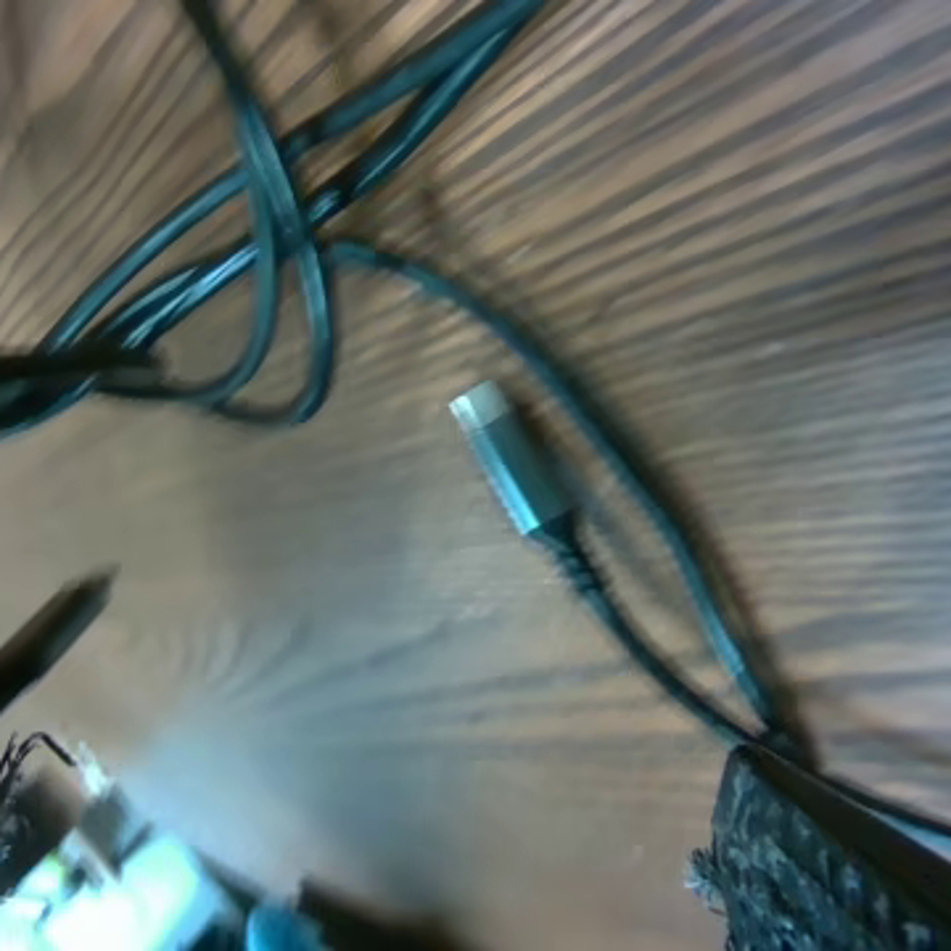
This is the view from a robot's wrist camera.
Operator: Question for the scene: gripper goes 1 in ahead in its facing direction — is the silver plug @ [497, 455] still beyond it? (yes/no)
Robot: yes
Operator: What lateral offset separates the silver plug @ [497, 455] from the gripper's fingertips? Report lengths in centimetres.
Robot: 2.4 cm right
